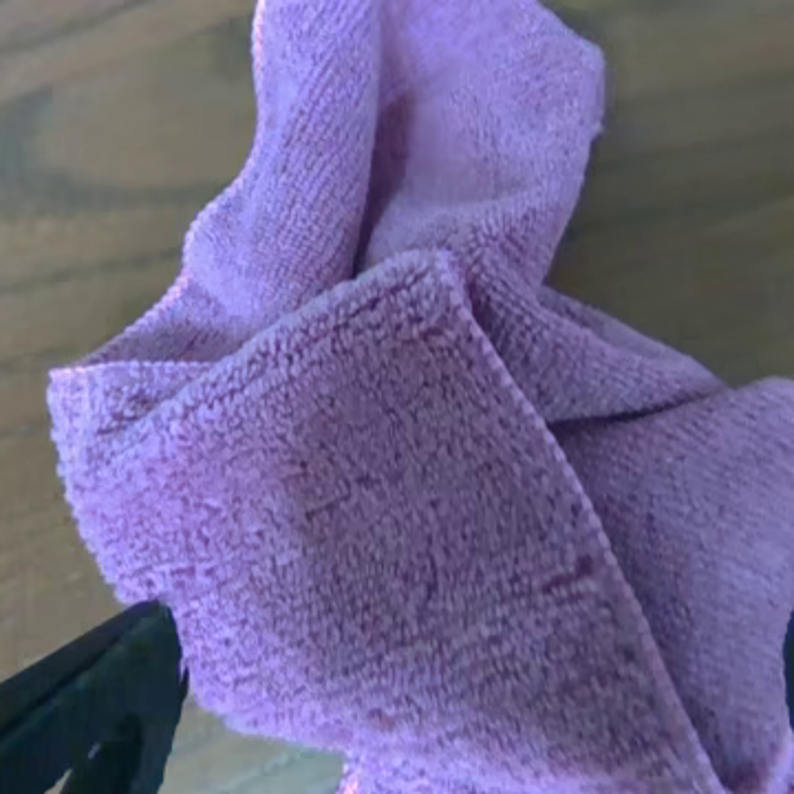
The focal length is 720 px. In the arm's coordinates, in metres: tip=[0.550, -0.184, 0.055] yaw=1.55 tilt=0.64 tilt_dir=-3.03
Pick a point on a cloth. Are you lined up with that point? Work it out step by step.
Cloth: at (468, 526)
Where the gripper would land if it went straight down: (496, 615)
Gap right in the image: about 0.000 m
Gap up in the image: about 0.017 m
Image right, in the arm's axes = (cos(yaw), sin(yaw)) = (cos(1.55), sin(1.55)) = (0.021, 1.000)
Image up, in the arm's axes = (-sin(yaw), cos(yaw)) = (-1.000, 0.021)
Move = gap right * image right + gap up * image up = 0.000 * (0.021, 1.000) + 0.017 * (-1.000, 0.021) = (-0.017, 0.000) m
New position = tip + move = (0.550, -0.184) + (-0.017, 0.000) = (0.533, -0.184) m
Length of the move = sqrt((-0.017)^2 + 0.000^2) = 0.017 m
Lined up (within 0.02 m)? 0.017 < 0.02, so yes
